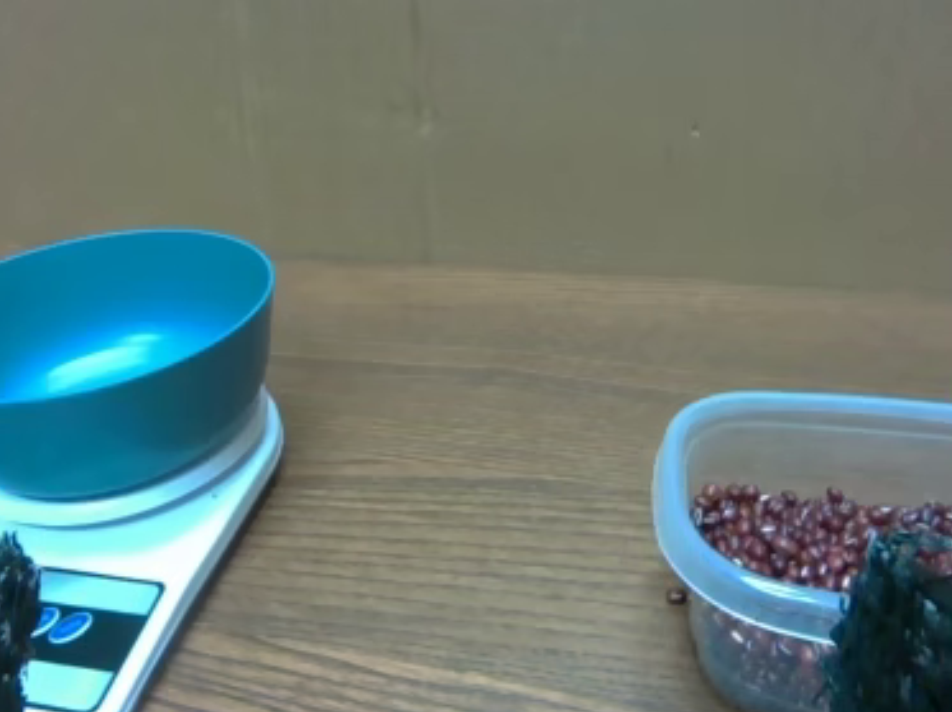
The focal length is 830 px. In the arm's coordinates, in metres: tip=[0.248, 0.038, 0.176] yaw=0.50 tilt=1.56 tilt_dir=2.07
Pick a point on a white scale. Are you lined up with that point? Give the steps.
White scale: at (128, 549)
Going straight down, the gripper lands: below the image
Error right in the image: about -0.136 m
Error up in the image: about 0.191 m
Image right, in the arm's axes = (cos(yaw), sin(yaw)) = (cos(0.50), sin(0.50)) = (0.878, 0.479)
Image up, in the arm's axes = (-sin(yaw), cos(yaw)) = (-0.479, 0.878)
Move = error right * image right + error up * image up = -0.136 * (0.878, 0.479) + 0.191 * (-0.479, 0.878) = (-0.211, 0.103) m
Goal = tip + move = (0.248, 0.038) + (-0.211, 0.103) = (0.037, 0.141) m
Distance to move = sqrt((-0.211)^2 + 0.103^2) = 0.235 m
Lined up (within 0.02 m)? 0.235 >= 0.02, so no
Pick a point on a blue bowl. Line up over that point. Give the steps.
Blue bowl: at (77, 363)
Going straight down, the gripper lands: below the image
Error right in the image: about -0.201 m
Error up in the image: about 0.308 m
Image right, in the arm's axes = (cos(yaw), sin(yaw)) = (cos(0.50), sin(0.50)) = (0.878, 0.479)
Image up, in the arm's axes = (-sin(yaw), cos(yaw)) = (-0.479, 0.878)
Move = error right * image right + error up * image up = -0.201 * (0.878, 0.479) + 0.308 * (-0.479, 0.878) = (-0.324, 0.174) m
Goal = tip + move = (0.248, 0.038) + (-0.324, 0.174) = (-0.076, 0.212) m
Distance to move = sqrt((-0.324)^2 + 0.174^2) = 0.368 m
Lined up to begin with (within 0.02 m)? 0.368 >= 0.02, so no
